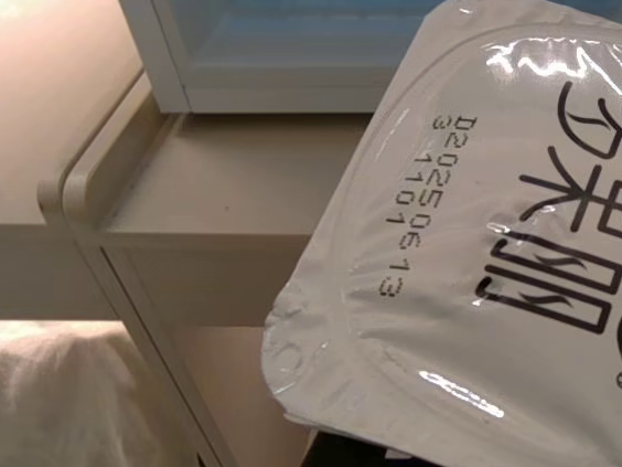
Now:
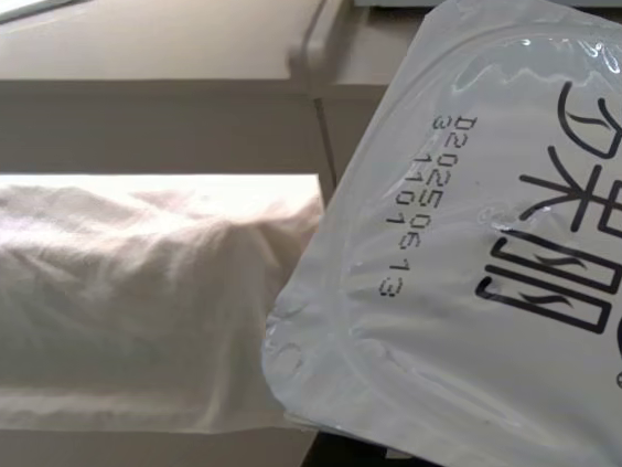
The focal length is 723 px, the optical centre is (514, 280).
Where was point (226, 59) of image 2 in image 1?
out of view
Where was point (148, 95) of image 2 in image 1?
out of view
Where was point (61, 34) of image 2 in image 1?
out of view
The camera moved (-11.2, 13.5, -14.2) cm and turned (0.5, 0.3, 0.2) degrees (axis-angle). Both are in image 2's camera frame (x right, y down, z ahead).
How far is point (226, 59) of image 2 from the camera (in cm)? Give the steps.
Match in image 1: out of view, so can't triangulate
Estimated depth ≈ 61.7 cm
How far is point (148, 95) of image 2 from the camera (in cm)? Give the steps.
Match in image 1: out of view, so can't triangulate
Estimated depth ≈ 60.3 cm
